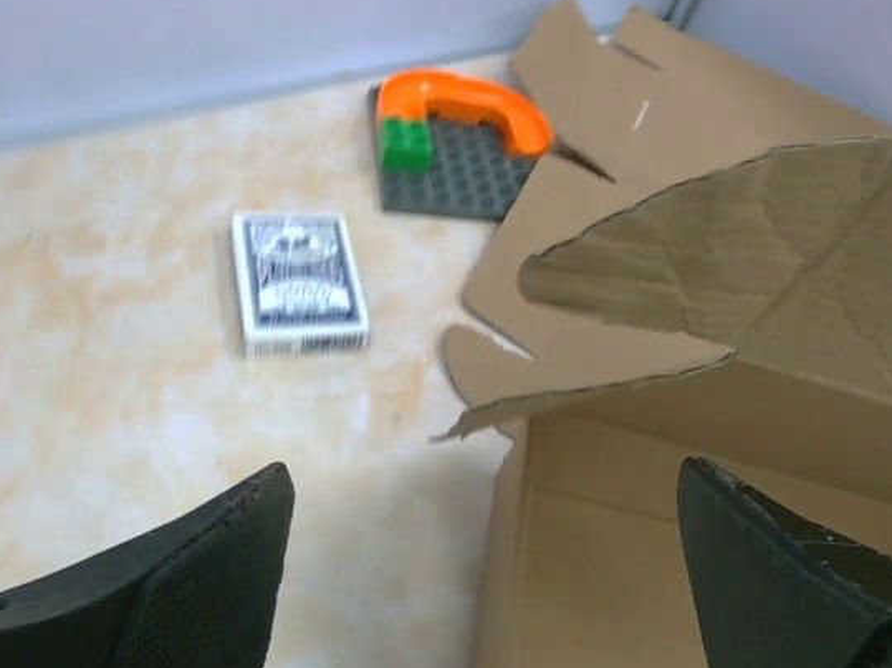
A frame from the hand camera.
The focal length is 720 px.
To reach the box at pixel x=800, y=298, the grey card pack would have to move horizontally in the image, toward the right.
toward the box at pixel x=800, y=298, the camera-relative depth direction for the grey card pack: closer
